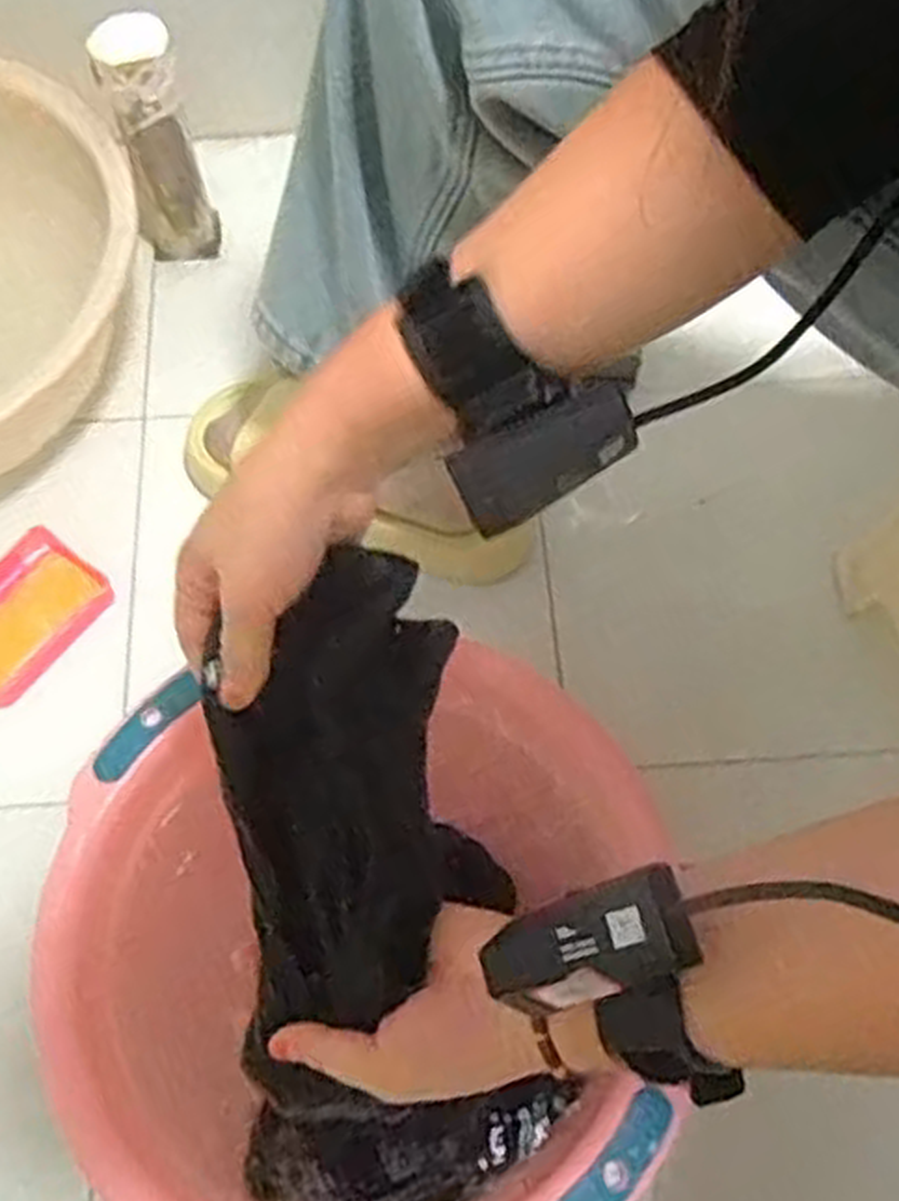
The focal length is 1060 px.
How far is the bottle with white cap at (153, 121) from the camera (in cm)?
80.9
